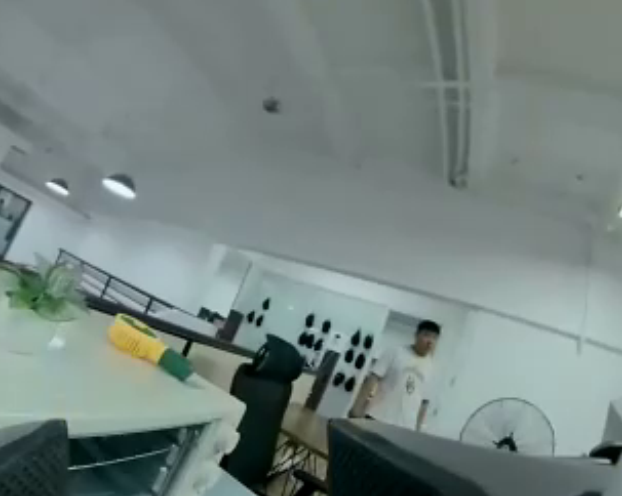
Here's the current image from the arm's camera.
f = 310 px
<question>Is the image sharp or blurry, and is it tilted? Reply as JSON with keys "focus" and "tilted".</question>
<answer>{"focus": "blurry", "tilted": true}</answer>
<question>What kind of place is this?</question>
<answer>It looks like an indoor office or workshop with white walls.</answer>
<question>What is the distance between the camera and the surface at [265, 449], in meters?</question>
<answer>1.21</answer>
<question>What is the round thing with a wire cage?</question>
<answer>It is a fan.</answer>
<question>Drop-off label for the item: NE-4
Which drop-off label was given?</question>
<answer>NE-4</answer>
